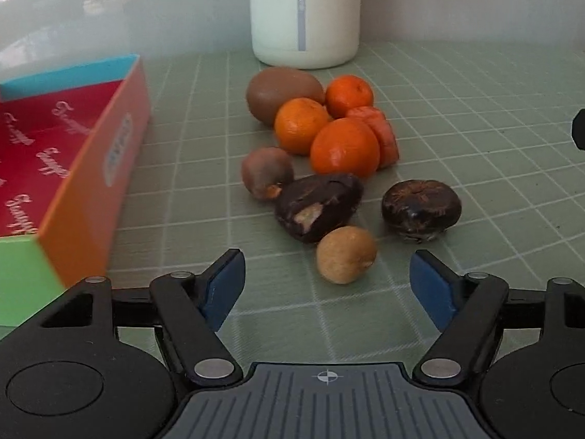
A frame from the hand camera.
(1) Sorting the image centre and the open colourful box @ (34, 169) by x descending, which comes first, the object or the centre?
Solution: The centre
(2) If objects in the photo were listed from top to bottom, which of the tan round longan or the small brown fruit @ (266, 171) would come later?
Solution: The tan round longan
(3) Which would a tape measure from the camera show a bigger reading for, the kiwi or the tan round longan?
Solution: The kiwi
